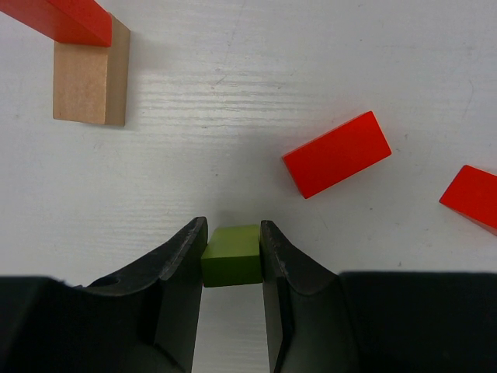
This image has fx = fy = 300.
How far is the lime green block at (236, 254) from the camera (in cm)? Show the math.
True span ≈ 2.4 cm
Endpoints: (201, 258), (259, 253)
Apparent span = √((259 - 201)² + (258 - 253)²) = 58 px
Depth = focal length · true span / apparent span = 300 · 2.4 / 58 = 12.4 cm
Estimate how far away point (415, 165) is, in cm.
16.6
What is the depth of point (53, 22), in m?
0.108
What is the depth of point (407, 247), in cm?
17.4
